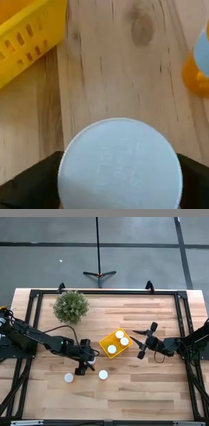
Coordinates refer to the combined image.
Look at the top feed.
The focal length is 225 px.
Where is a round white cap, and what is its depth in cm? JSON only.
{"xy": [120, 181], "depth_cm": 8.0}
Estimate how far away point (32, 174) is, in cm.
7.9
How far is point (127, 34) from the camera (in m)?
0.168
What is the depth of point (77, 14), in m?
0.174
